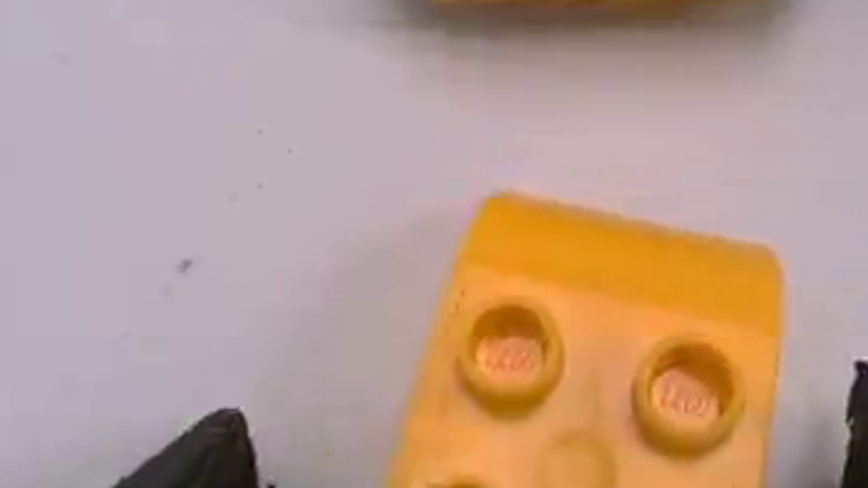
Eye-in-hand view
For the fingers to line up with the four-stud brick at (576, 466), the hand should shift 0.002m to the right.
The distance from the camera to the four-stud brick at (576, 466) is 0.082m.
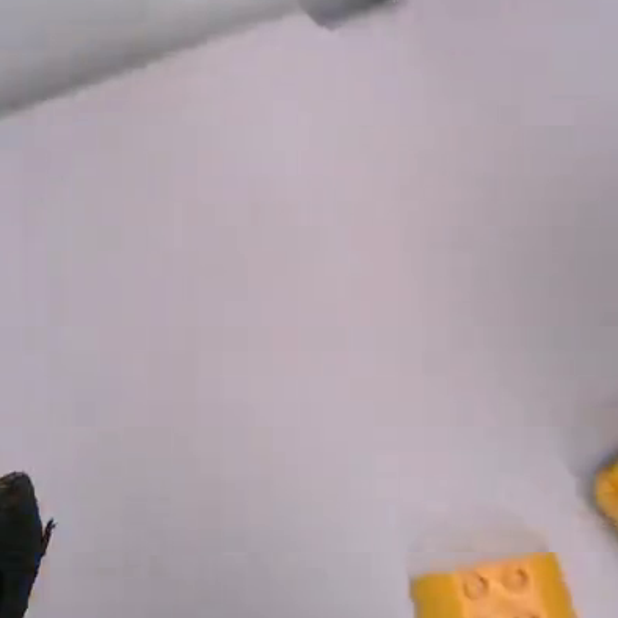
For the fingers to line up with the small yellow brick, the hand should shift 0.061m to the right.
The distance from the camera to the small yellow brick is 0.237m.
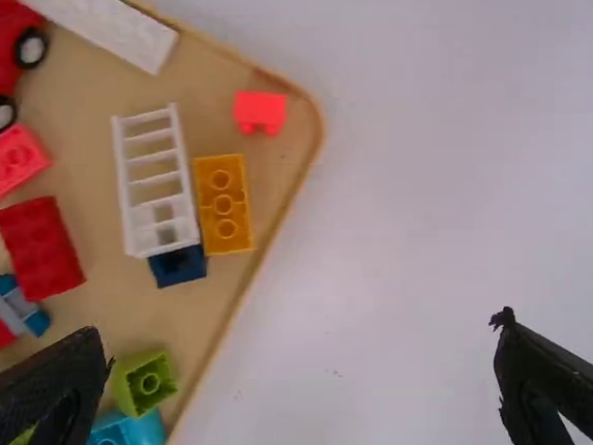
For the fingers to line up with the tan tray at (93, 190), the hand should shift 0.144m to the left.
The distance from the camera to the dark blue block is 0.257m.
